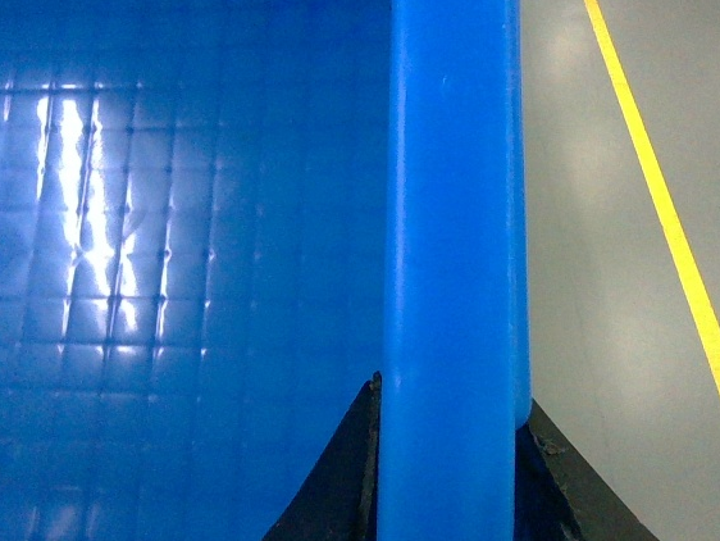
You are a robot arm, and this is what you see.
[request] I need to know if the surface at column 377, row 478 is closer than 5 cm to the camera.
[reply] Nope
[request] I need to know if the surface at column 299, row 107 is closer than 10 cm to the camera.
[reply] Nope
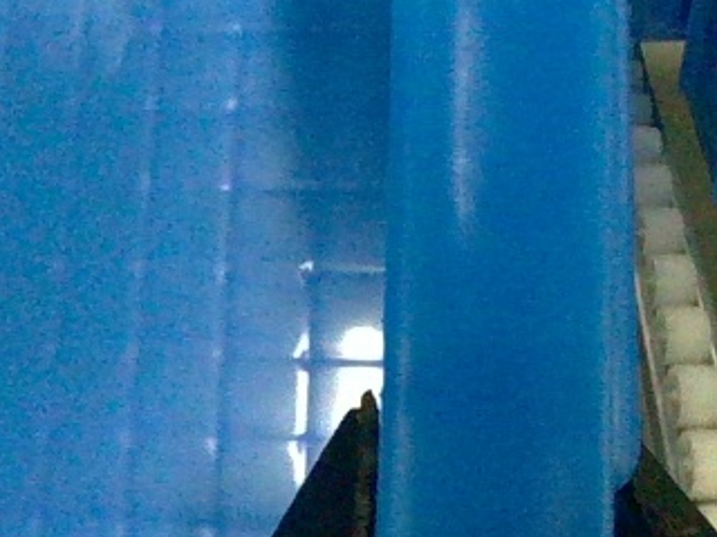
[request] I need to know if the surface at column 339, row 437 is closer than 7 cm to the camera.
[reply] Nope
[request] I need to know if the surface at column 238, row 155 is closer than 10 cm to the camera.
[reply] Nope
